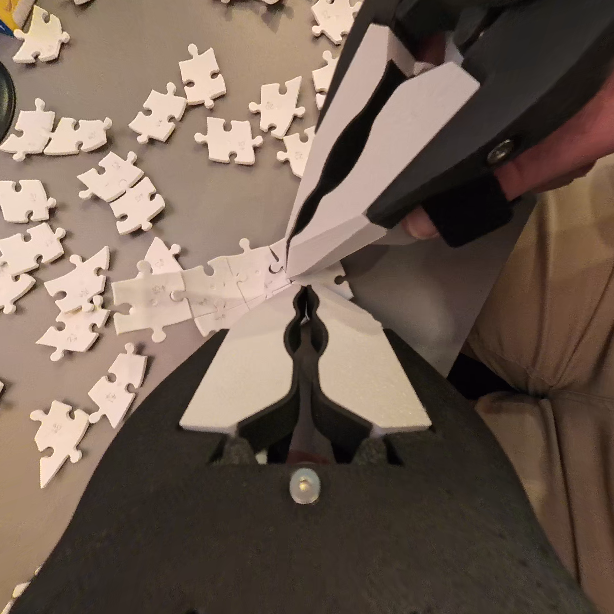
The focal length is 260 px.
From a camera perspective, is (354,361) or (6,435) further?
(6,435)

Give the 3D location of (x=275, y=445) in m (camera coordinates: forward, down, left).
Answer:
(0.140, 0.075, 0.017)

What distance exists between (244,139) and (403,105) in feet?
0.37

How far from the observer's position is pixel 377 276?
149 millimetres

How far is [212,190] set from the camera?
156mm

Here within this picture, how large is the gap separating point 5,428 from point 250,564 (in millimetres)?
193

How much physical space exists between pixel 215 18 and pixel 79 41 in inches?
3.55

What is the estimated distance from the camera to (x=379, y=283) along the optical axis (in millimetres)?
149

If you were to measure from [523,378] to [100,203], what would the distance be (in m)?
0.36

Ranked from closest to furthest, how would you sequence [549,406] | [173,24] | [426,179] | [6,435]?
1. [426,179]
2. [6,435]
3. [173,24]
4. [549,406]

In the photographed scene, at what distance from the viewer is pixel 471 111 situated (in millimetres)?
62

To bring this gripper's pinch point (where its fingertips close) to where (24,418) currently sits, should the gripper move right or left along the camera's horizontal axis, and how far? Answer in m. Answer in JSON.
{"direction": "left", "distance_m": 0.159}

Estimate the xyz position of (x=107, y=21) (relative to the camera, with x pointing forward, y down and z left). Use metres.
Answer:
(0.169, -0.188, 0.131)

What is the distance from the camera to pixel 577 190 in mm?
195

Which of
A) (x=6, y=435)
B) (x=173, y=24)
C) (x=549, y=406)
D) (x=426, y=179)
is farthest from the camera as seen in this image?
(x=549, y=406)

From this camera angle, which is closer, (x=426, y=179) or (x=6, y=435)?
(x=426, y=179)

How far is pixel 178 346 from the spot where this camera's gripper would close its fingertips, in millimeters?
81

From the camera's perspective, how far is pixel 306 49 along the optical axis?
0.16m

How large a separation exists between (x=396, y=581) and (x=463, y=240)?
0.329ft

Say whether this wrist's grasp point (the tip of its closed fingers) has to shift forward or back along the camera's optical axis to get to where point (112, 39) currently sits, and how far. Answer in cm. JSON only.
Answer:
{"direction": "forward", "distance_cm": 2.5}

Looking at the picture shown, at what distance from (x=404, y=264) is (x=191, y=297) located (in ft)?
0.38

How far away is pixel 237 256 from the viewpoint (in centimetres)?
14.4

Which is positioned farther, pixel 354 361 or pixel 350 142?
pixel 350 142

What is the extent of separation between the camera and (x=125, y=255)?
0.503 feet

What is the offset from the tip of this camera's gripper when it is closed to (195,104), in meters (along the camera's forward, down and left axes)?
(0.018, -0.116, 0.070)

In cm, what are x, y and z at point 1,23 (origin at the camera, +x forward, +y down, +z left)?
(16.2, -17.8, 19.2)

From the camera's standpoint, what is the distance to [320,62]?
0.536ft
